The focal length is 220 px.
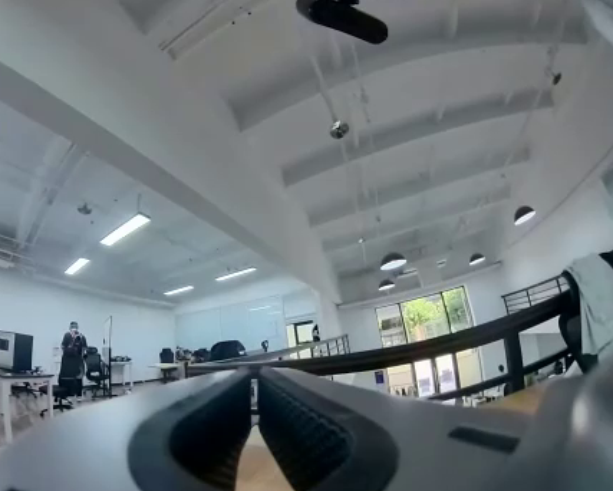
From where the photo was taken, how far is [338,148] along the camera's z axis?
11.075ft

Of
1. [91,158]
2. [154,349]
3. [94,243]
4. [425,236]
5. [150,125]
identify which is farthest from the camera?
[425,236]

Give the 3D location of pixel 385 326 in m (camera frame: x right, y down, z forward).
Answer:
(2.246, 2.189, 5.827)

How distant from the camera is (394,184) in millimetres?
4447

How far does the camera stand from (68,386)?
1680mm

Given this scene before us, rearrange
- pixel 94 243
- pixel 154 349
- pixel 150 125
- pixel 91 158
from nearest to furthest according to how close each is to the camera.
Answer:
pixel 150 125 < pixel 91 158 < pixel 94 243 < pixel 154 349

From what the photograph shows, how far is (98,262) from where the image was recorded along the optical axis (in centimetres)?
374.5

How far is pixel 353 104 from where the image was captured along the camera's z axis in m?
2.62

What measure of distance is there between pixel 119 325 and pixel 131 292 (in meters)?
0.96

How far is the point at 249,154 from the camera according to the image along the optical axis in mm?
2478

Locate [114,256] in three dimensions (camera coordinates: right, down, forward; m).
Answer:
(-4.559, 0.201, 3.871)

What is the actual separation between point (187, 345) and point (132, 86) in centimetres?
591.0

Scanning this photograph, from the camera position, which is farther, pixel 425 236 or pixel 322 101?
pixel 425 236

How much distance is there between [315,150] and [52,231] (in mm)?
5327

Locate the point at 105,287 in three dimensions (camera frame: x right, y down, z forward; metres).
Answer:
(-4.967, 1.035, 3.854)

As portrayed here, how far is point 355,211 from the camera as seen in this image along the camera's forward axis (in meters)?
4.67

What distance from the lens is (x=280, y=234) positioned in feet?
9.46

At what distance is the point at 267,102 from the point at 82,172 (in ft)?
9.01

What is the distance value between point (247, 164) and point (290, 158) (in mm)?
1156

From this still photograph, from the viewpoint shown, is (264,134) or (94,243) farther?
(94,243)

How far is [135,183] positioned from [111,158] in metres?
2.26

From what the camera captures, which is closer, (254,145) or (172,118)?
(172,118)

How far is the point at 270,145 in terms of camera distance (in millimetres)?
2952
